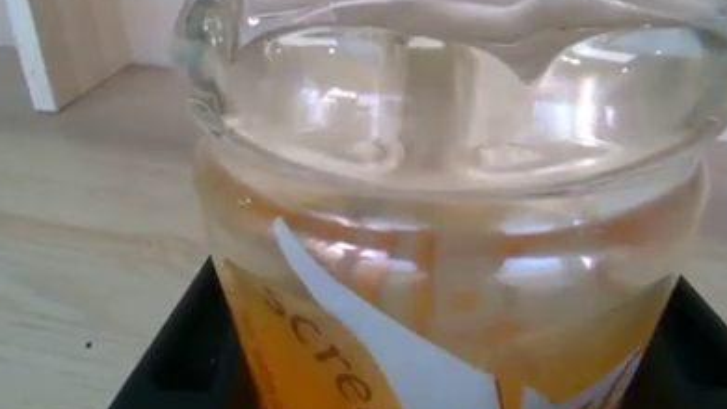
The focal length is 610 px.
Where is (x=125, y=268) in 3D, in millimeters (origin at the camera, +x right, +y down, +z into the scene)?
(-129, 35, 335)

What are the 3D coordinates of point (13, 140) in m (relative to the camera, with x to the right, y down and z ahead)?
(-0.250, -0.046, 0.448)

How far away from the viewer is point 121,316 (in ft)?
0.994

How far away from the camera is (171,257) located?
1.128ft

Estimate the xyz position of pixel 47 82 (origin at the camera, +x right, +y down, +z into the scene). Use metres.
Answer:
(-0.238, -0.092, 0.473)

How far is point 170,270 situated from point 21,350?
0.262ft

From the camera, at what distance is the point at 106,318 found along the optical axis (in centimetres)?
30.1

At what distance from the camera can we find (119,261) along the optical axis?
0.339 metres

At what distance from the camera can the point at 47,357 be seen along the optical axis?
0.917 feet

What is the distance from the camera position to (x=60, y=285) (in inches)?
12.64

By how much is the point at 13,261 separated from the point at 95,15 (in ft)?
0.838

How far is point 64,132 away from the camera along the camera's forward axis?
0.460 meters

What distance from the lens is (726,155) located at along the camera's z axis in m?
0.459

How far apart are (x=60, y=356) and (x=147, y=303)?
4.6 cm

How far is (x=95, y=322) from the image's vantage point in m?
0.300
